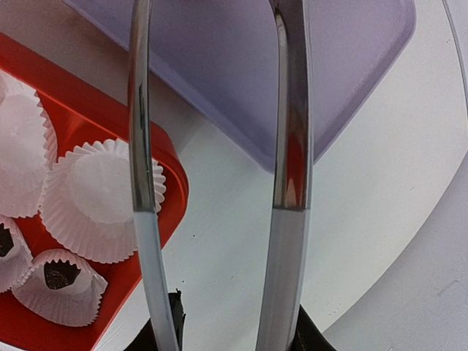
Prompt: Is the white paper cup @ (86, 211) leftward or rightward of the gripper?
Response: left

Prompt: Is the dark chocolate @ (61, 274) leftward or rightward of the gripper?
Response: left

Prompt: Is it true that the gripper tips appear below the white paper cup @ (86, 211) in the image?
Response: yes

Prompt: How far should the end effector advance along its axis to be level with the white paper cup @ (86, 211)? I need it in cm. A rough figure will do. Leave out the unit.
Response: 6

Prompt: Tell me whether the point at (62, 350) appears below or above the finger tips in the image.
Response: below

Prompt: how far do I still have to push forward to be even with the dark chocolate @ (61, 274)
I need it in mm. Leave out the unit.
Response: 35

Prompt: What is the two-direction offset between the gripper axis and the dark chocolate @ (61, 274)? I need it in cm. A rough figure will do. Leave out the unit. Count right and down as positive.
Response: -12, 4

